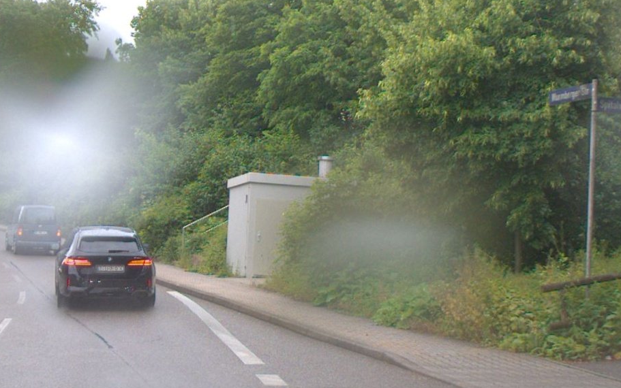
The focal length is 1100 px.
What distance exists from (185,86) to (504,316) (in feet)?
115

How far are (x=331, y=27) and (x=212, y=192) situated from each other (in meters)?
7.77

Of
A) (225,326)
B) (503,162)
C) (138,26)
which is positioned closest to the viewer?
(225,326)

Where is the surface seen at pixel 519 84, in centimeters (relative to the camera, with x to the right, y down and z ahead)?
(348, -173, 1877)

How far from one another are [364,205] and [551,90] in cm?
850

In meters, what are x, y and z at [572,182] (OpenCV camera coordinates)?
(4.58, -0.19, 19.69)

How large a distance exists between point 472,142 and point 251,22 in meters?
29.5

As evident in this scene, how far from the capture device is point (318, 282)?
22.2 metres

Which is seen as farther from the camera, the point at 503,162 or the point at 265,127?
the point at 265,127

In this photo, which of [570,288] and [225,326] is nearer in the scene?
[570,288]

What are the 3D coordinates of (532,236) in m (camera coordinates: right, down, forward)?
(3.81, 0.70, 19.25)

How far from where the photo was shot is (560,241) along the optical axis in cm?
2015

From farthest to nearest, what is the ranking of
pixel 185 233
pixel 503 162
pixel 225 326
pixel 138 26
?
pixel 138 26 > pixel 185 233 > pixel 503 162 > pixel 225 326

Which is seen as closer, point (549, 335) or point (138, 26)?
point (549, 335)

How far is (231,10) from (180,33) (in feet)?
35.1

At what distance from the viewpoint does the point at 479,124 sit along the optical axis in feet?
63.9

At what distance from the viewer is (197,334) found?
16534 mm

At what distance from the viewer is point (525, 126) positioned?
18.1m

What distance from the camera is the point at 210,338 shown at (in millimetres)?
16277

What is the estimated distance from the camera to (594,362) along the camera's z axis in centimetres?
1362

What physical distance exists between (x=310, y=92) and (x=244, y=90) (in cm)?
660

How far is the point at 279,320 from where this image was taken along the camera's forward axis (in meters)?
18.3

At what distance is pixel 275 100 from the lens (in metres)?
40.5
